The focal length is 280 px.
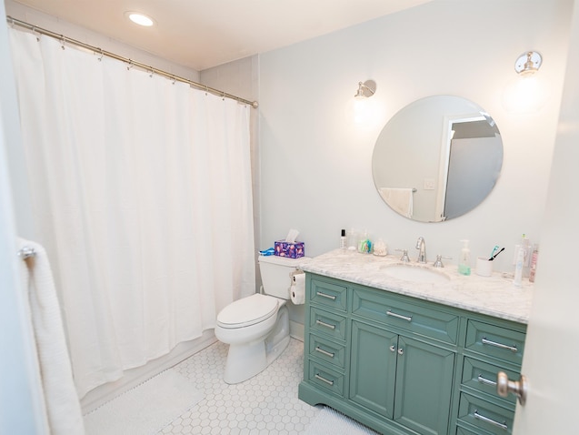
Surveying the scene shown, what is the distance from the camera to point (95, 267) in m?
1.59

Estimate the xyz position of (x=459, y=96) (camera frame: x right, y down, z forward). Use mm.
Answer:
(998, -712, 1641)

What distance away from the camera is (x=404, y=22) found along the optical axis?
1756 millimetres

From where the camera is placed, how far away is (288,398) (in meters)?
1.81

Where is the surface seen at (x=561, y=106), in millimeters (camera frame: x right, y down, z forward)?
(580, -235, 597)

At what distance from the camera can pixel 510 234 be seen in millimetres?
1552

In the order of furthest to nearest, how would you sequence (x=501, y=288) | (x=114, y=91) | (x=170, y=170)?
(x=170, y=170), (x=114, y=91), (x=501, y=288)

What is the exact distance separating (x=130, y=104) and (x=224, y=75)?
3.98ft

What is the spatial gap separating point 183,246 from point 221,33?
158 centimetres

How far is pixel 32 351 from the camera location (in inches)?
22.8

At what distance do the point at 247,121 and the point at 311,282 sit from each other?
1.53 meters

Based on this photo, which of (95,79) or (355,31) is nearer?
(95,79)

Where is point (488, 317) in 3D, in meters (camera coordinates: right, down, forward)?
(0.83, 0.41, 1.16)

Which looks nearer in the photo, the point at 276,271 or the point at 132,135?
the point at 132,135

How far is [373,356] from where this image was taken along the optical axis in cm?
151

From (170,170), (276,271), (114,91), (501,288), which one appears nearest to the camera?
(501,288)

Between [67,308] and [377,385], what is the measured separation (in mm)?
1724

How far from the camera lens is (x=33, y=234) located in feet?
2.29

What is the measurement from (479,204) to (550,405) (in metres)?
1.35

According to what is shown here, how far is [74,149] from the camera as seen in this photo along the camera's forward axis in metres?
1.47

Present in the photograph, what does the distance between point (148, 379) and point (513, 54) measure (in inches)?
117

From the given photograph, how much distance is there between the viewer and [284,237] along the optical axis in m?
2.51

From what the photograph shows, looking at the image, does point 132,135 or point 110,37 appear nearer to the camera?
point 132,135
